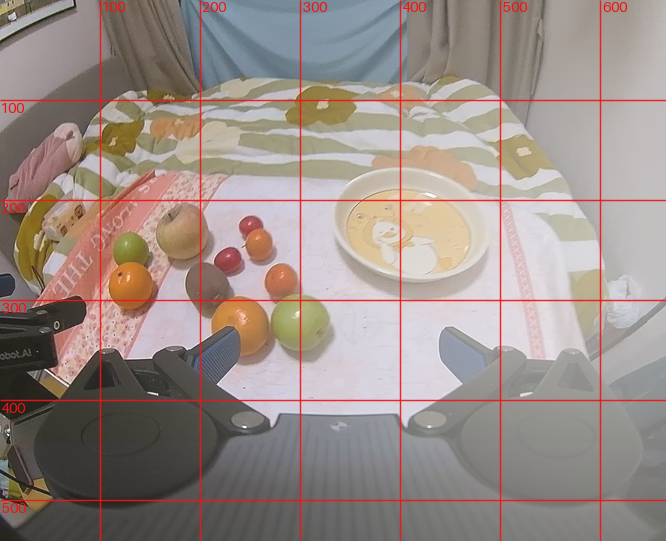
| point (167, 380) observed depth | 7.3 cm |
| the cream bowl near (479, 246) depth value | 34.2 cm |
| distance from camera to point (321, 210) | 42.9 cm |
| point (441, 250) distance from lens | 36.6 cm |
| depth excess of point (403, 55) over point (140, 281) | 98.0 cm |
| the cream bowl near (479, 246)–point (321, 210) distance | 21.5 cm |
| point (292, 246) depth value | 38.9 cm |
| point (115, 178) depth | 85.7 cm |
